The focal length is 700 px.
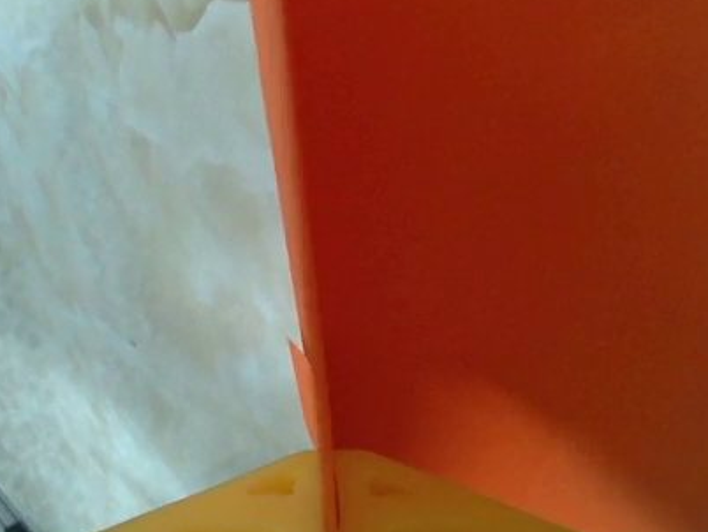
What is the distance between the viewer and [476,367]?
0.112m

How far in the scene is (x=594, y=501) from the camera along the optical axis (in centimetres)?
10.6

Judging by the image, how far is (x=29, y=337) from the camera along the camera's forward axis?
31.3 centimetres

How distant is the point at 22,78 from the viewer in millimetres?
229

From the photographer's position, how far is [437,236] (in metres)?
0.107

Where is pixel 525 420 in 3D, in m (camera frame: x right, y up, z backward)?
(0.027, -0.024, -0.110)

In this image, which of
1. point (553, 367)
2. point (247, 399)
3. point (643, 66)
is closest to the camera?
point (643, 66)

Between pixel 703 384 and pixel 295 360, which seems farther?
pixel 295 360

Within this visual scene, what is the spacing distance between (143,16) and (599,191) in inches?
4.59

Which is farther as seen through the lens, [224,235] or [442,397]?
[224,235]

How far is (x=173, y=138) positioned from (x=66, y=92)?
2.49 inches

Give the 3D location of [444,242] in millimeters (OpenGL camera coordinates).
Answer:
(14, 4, -107)

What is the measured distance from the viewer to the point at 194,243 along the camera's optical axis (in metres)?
0.173

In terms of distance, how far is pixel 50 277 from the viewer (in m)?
0.265

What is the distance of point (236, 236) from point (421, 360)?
0.197ft

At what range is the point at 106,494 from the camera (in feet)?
0.961

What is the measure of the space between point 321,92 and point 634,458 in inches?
2.77

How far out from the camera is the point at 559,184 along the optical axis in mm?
94

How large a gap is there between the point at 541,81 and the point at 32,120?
19.7 cm

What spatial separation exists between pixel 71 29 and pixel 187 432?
0.403ft

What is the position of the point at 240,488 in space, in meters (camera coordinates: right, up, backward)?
(-0.013, -0.025, -0.079)

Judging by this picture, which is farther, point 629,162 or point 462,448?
point 462,448

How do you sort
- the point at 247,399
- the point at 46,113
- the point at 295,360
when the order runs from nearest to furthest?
1. the point at 295,360
2. the point at 247,399
3. the point at 46,113
